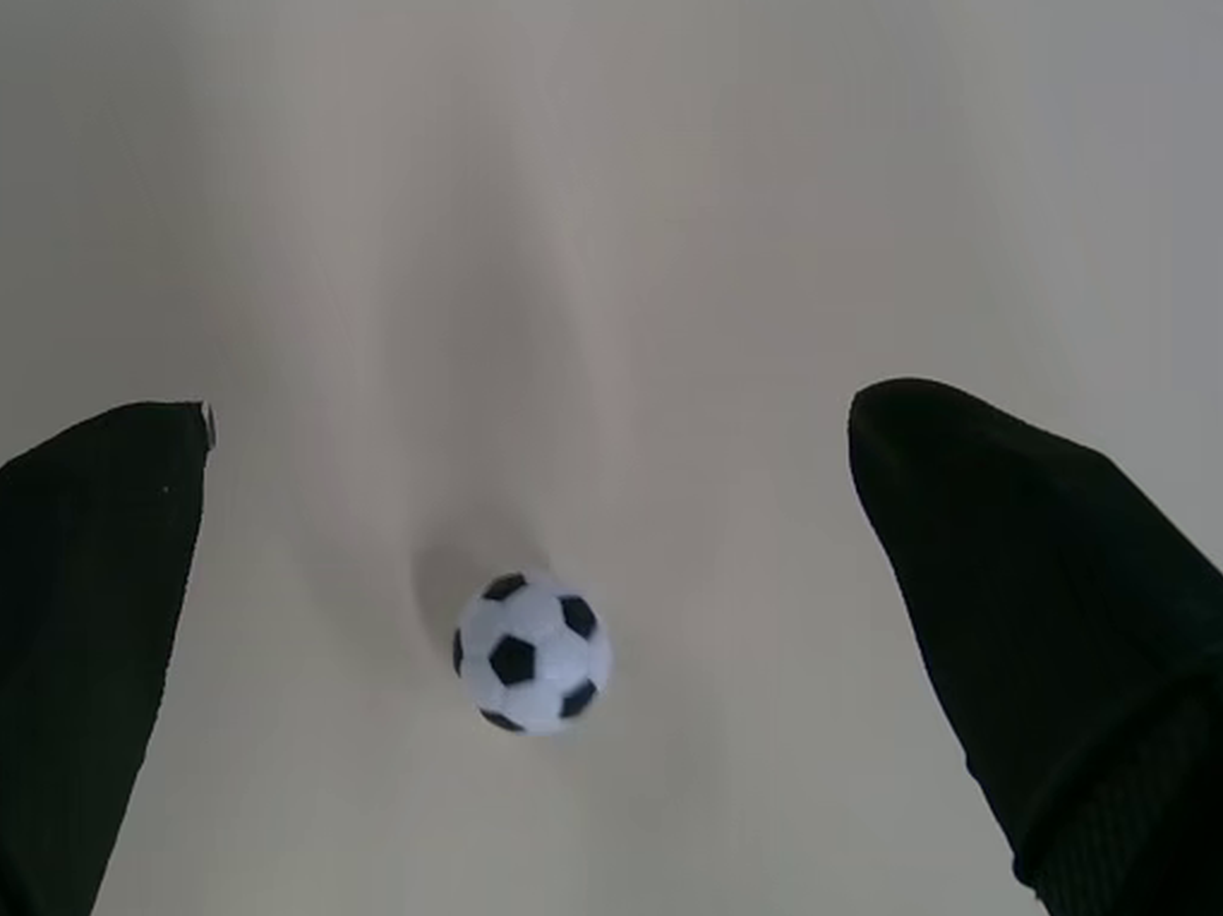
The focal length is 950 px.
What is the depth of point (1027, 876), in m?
0.070
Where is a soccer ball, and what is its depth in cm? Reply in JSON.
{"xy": [528, 641], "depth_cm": 13.7}
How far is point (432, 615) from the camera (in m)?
0.140
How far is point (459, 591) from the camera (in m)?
0.143
